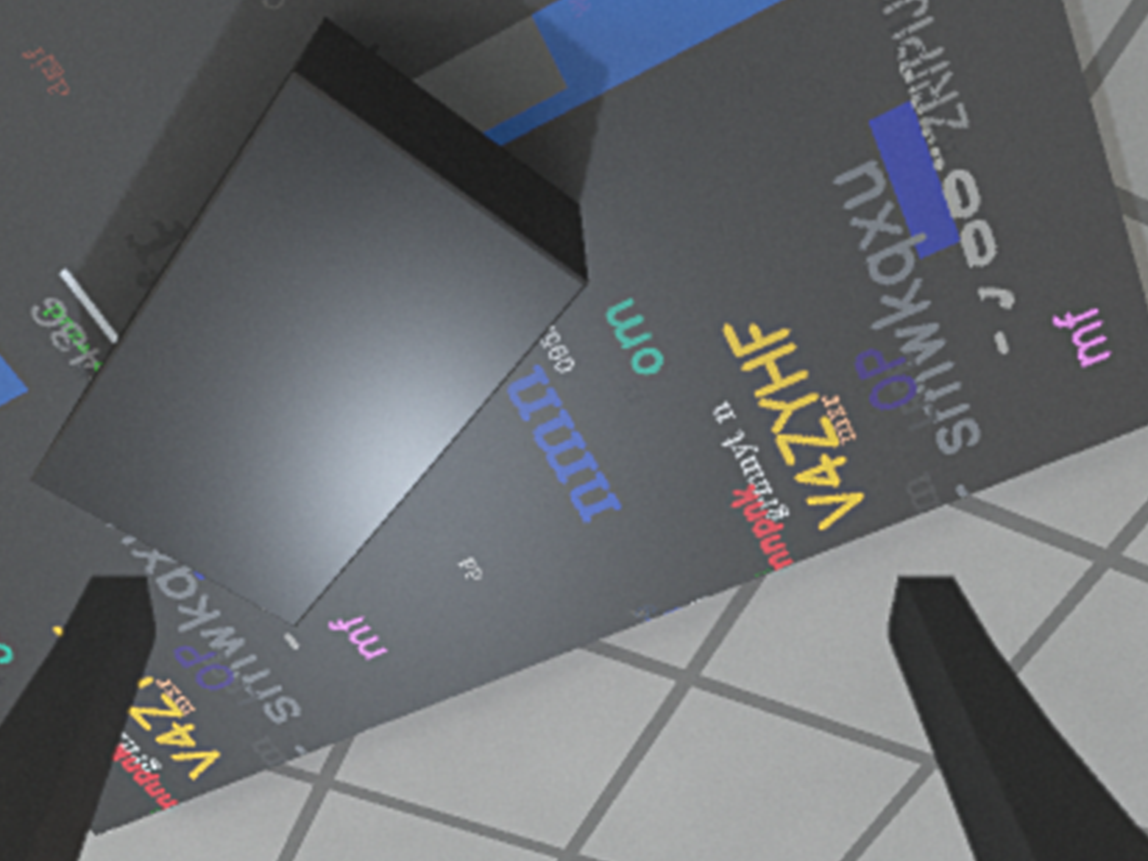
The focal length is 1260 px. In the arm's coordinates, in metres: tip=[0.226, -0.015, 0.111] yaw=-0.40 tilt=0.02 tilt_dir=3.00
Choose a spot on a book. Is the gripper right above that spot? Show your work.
Book: at (578, 1)
Spot straight below the gripper: (521, 341)
Gap right in the picture: about 0.008 m
Gap up in the picture: about 0.036 m
Picture right, in the arm's axes = (cos(yaw), sin(yaw)) = (cos(-0.40), sin(-0.40)) = (0.921, -0.389)
Picture up, in the arm's axes = (-sin(yaw), cos(yaw)) = (0.389, 0.921)
Move = gap right * picture right + gap up * picture up = 0.008 * (0.921, -0.389) + 0.036 * (0.389, 0.921) = (0.021, 0.030) m
Goal = tip + move = (0.226, -0.015) + (0.021, 0.030) = (0.247, 0.015) m
Length of the move = sqrt(0.021^2 + 0.030^2) = 0.037 m
Lined up (within 0.02 m)? 0.037 >= 0.02, so no
